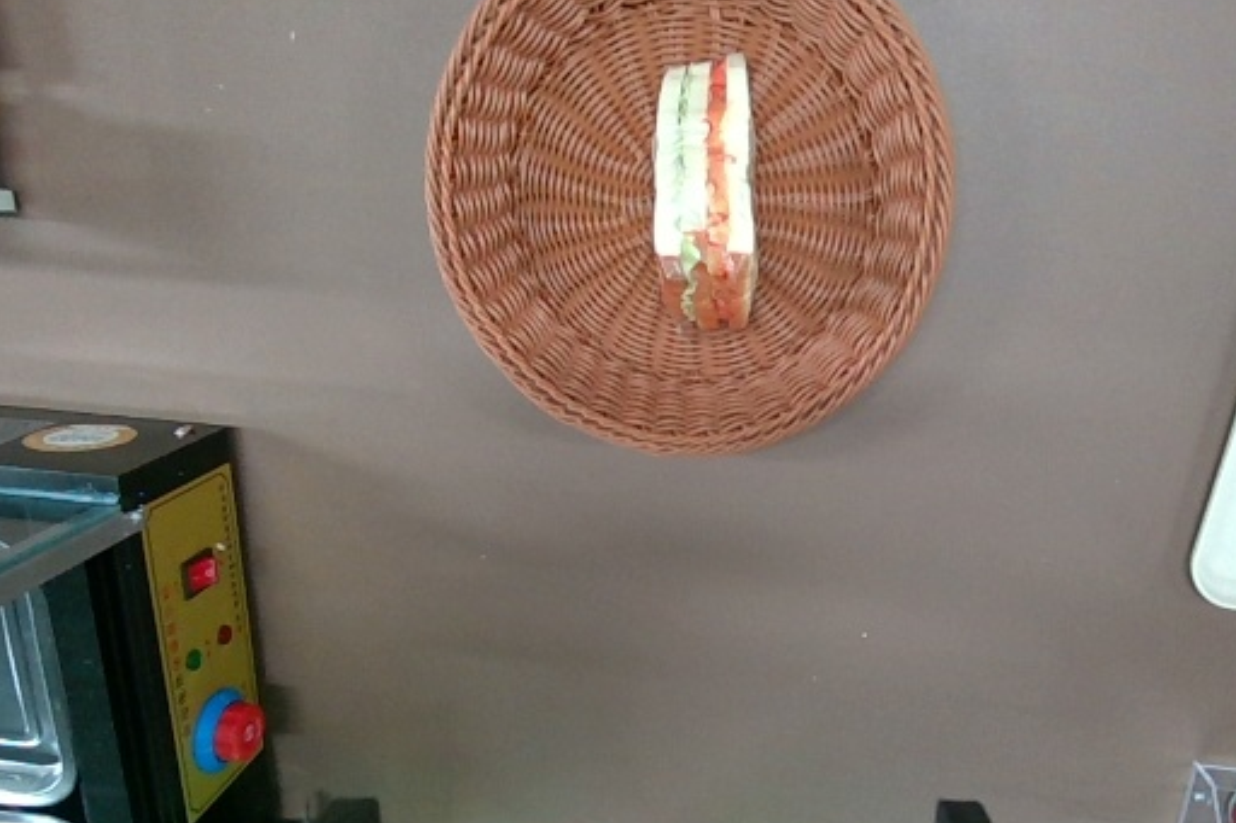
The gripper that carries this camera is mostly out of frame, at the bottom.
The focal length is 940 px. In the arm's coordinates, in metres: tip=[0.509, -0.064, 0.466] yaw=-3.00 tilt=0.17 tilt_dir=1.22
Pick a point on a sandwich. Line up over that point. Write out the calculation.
Sandwich: pixel (703, 162)
Where the gripper would land: (769, 377)
Error right in the image ≈ -0.030 m
Error up in the image ≈ 0.122 m
Image right, in the arm's axes = (cos(yaw), sin(yaw)) = (cos(-3.00), sin(-3.00)) = (-0.990, -0.141)
Image up, in the arm's axes = (-sin(yaw), cos(yaw)) = (0.141, -0.990)
Move = error right × image right + error up × image up = -0.030 × (-0.990, -0.141) + 0.122 × (0.141, -0.990) = (0.047, -0.117) m
Target = tip + move = (0.509, -0.064) + (0.047, -0.117) = (0.556, -0.181) m
Distance to move = √(0.047² + (-0.117)²) = 0.126 m
Lined up already (within 0.02 m)? 0.126 ≥ 0.02, so no
